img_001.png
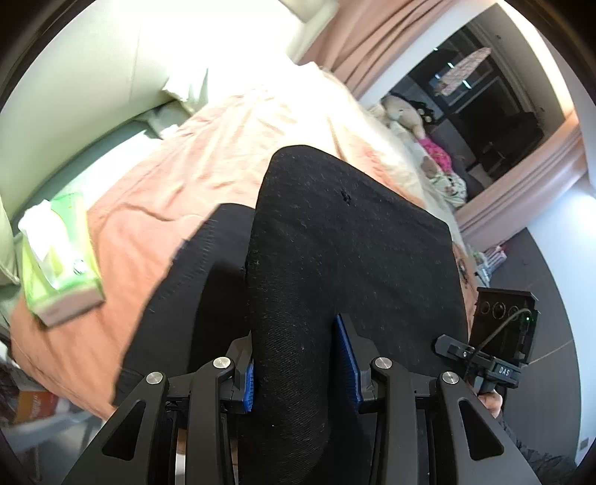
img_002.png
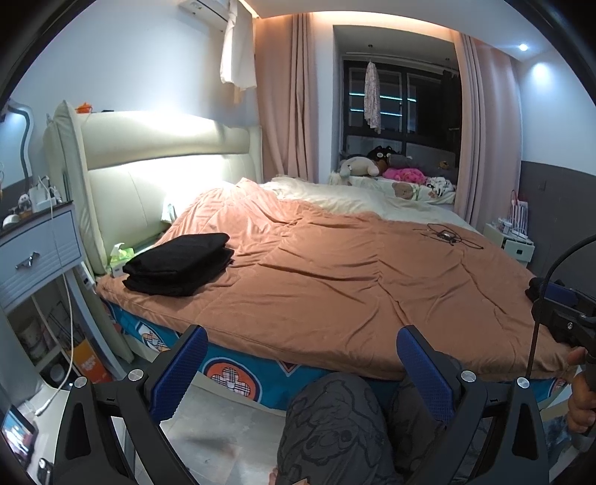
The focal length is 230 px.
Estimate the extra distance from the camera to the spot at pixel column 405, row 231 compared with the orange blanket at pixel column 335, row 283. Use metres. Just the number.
0.377
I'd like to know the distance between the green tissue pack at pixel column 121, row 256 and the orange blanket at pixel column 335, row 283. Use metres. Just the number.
0.655
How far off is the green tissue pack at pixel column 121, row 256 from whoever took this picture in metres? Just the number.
0.563
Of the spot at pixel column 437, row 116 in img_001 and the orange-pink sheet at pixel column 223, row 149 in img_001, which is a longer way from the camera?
spot at pixel column 437, row 116 in img_001
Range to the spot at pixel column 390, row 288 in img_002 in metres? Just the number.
0.559
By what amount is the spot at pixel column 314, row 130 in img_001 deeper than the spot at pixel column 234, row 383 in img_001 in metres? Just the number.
0.387
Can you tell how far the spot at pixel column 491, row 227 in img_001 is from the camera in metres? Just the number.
1.503
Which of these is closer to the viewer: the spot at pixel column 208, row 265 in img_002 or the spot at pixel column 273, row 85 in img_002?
spot at pixel column 208, row 265 in img_002
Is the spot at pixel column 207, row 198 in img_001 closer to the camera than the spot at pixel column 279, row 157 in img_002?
Yes
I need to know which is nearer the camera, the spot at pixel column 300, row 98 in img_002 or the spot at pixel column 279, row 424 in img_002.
spot at pixel column 279, row 424 in img_002
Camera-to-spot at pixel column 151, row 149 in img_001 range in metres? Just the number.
0.295
